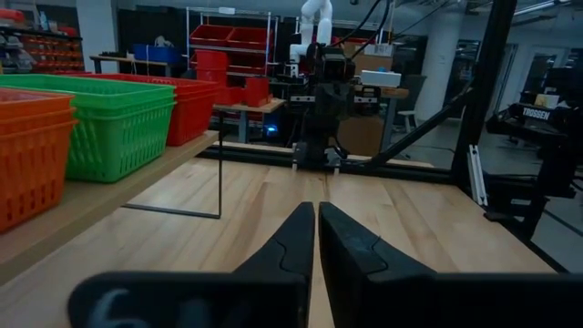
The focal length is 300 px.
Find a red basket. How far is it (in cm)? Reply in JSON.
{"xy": [209, 35], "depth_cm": 479.0}
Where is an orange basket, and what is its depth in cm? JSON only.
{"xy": [33, 148], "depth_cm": 17.0}
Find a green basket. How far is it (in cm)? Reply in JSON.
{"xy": [118, 142], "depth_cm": 23.2}
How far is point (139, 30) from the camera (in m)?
4.920
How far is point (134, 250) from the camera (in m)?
0.409
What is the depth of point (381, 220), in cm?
56.1
